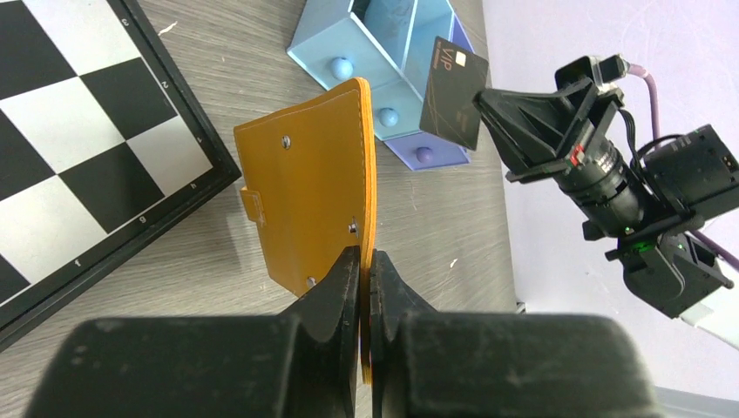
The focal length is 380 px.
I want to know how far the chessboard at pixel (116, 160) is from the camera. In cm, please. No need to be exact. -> 19 centimetres.
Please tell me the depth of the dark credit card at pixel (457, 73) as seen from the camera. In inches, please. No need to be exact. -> 12 inches.
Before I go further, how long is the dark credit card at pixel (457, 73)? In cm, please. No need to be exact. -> 8 centimetres.
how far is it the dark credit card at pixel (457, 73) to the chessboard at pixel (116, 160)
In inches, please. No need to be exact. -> 10 inches.
